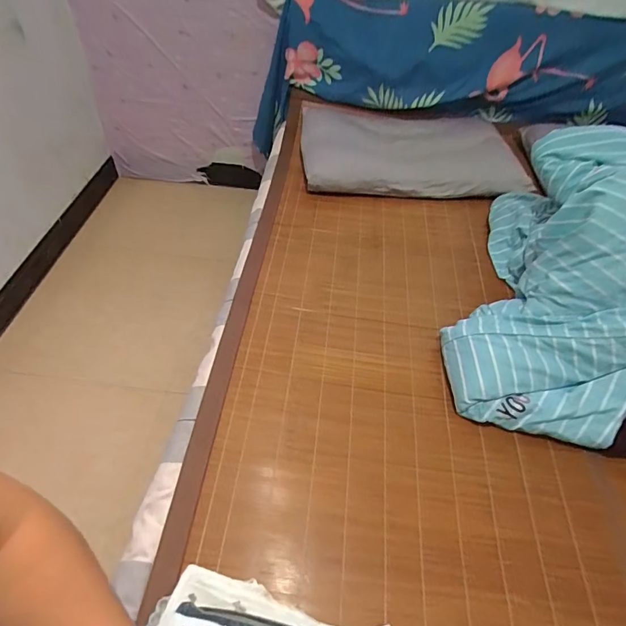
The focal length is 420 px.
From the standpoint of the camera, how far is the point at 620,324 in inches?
31.23

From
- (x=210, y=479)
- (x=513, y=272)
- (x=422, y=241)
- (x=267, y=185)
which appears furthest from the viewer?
(x=267, y=185)

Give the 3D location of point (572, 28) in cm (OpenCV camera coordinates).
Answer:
(81.8, -89.7, 133.9)

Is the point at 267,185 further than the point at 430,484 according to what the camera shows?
Yes

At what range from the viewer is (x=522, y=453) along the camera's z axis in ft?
2.638

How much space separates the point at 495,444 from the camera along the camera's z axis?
0.816 m

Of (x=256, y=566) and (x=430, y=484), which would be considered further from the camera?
(x=430, y=484)

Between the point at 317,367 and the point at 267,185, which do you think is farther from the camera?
the point at 267,185

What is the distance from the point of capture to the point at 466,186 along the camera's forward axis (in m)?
1.300

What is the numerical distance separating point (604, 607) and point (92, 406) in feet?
4.356

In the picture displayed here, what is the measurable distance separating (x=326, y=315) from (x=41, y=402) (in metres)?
0.956

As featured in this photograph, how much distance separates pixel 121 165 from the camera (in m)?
2.062

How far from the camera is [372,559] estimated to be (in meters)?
0.680

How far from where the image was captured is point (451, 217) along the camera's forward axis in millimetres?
1265

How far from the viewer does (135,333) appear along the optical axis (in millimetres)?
1582

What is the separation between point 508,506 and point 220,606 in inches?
19.74

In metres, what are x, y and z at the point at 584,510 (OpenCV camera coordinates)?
(0.477, 0.346, 0.745)

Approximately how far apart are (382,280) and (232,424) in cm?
51.6

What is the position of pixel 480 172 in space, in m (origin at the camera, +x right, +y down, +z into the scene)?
(0.513, -0.430, 1.301)

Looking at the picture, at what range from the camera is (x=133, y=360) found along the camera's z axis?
1.467m

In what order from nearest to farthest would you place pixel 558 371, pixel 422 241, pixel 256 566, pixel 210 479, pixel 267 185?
pixel 256 566, pixel 210 479, pixel 558 371, pixel 422 241, pixel 267 185

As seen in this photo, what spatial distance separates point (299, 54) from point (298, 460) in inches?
52.39

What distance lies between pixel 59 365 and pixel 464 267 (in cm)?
131.1
